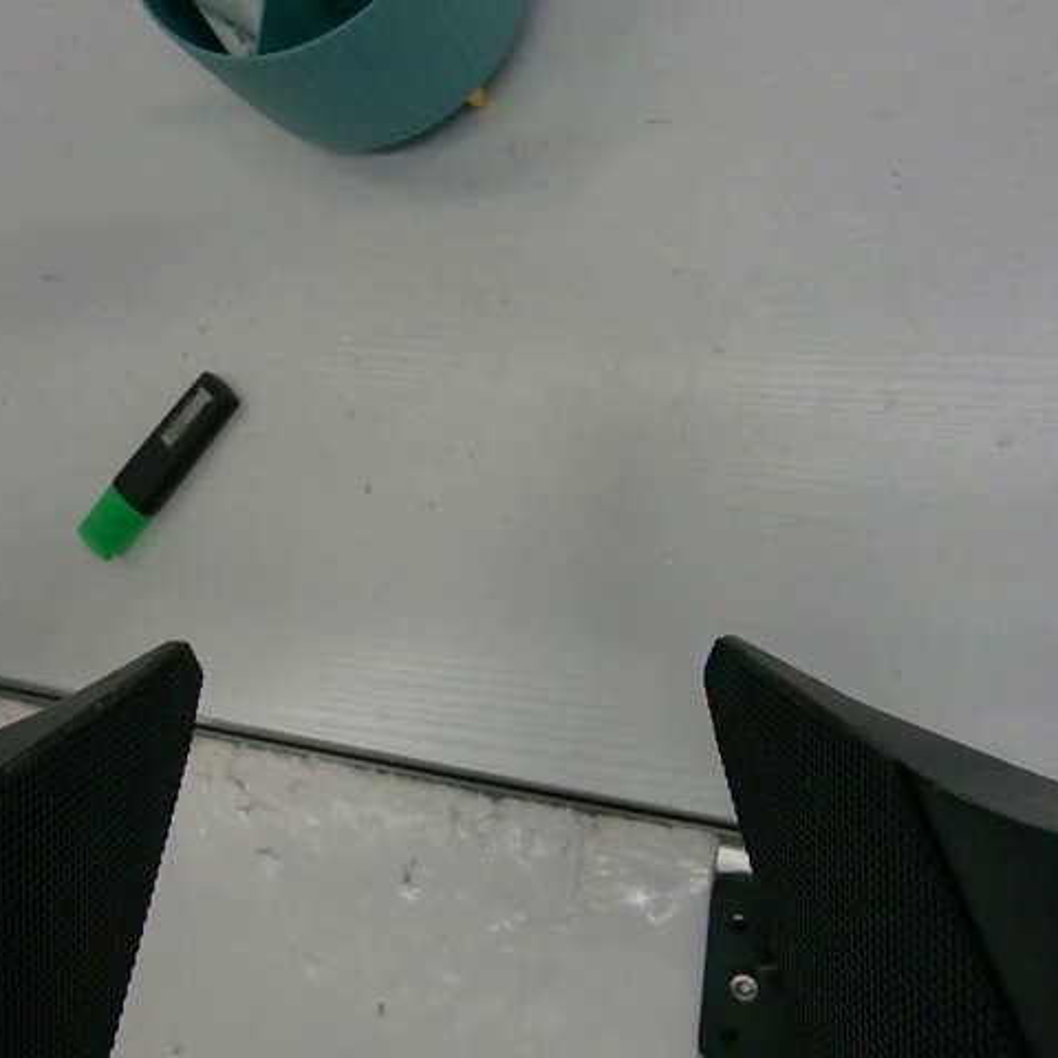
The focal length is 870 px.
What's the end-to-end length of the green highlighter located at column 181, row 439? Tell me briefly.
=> The overall length of the green highlighter located at column 181, row 439 works out to 105mm.
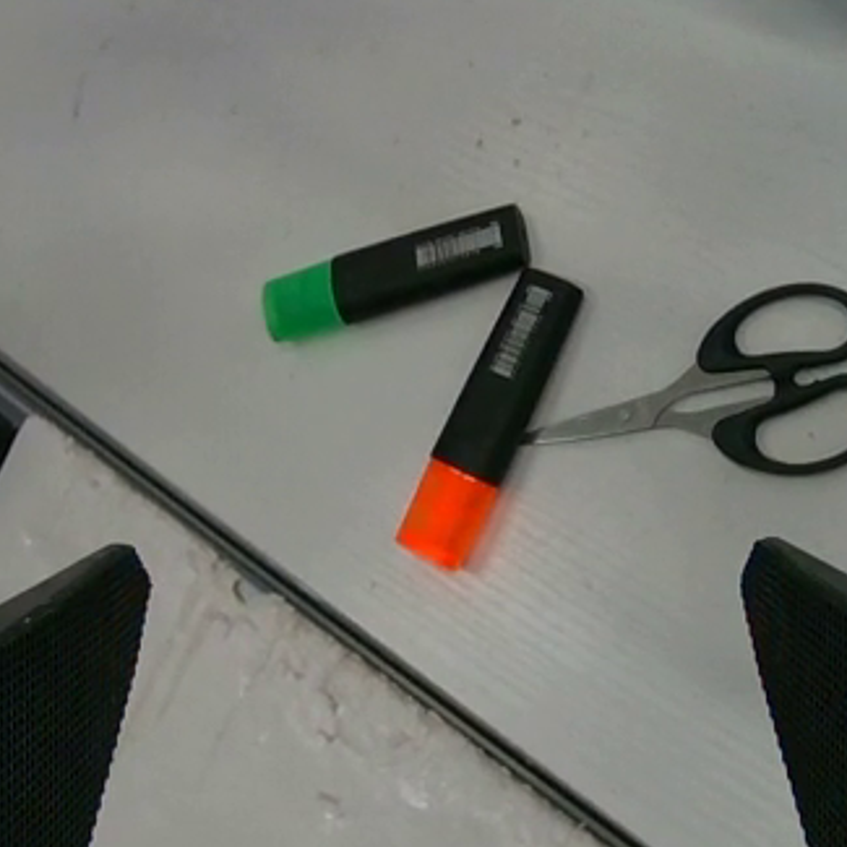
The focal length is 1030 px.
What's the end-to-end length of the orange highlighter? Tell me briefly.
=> The overall length of the orange highlighter works out to 104mm.
